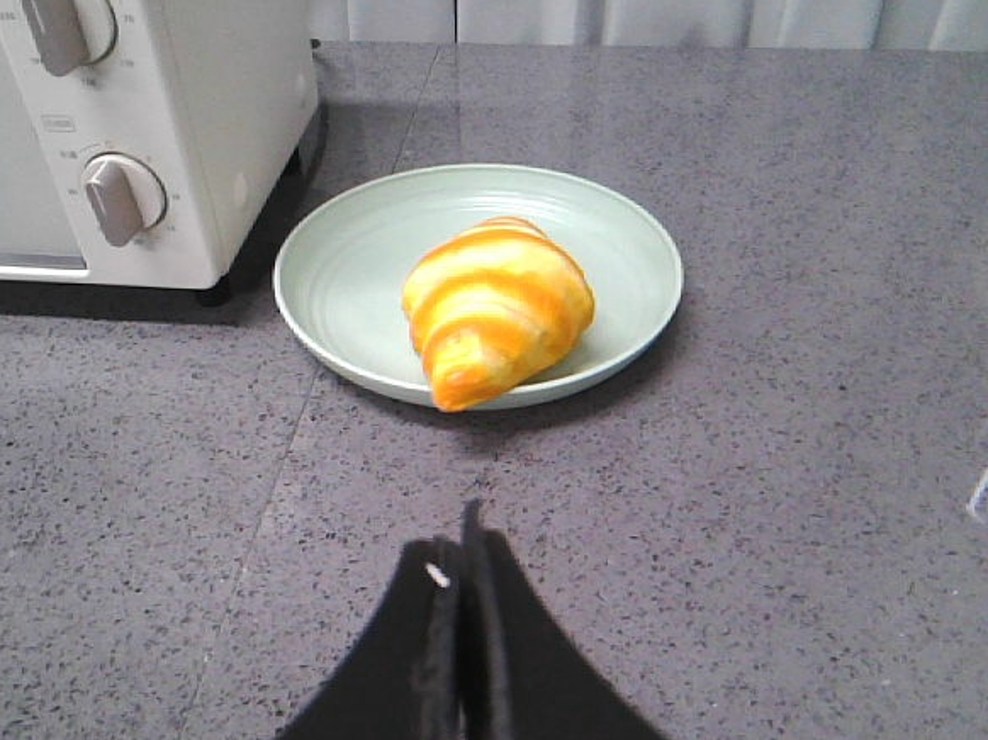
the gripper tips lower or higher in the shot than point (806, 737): higher
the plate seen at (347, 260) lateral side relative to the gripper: left
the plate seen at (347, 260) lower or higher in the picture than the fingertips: higher
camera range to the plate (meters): 0.44
